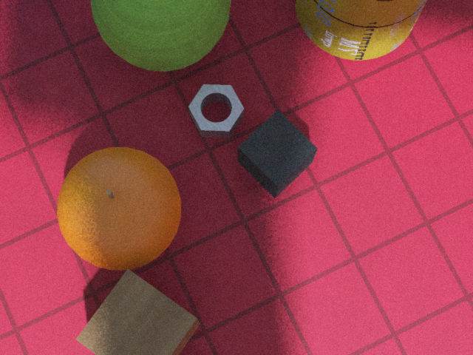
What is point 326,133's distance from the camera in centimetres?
46.2

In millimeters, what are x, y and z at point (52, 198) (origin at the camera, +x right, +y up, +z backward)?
(-98, -11, -453)

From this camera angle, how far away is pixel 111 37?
427 mm

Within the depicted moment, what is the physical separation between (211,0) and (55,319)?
0.181m

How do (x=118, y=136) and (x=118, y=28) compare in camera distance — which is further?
(x=118, y=136)

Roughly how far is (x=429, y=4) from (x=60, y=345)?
0.275 meters

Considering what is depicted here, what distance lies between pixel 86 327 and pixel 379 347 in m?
0.150

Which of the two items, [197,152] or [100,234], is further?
[197,152]

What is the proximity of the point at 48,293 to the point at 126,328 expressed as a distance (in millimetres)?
65

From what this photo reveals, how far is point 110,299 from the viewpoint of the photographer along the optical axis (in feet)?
1.313

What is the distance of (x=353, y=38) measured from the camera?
1.435ft

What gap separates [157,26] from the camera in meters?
0.413

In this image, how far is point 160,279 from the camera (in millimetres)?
443

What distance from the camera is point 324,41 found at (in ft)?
1.493

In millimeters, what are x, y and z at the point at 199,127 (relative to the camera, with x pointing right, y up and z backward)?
(-19, 26, -448)

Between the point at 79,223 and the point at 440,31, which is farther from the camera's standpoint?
the point at 440,31

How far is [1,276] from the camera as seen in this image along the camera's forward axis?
0.443 metres
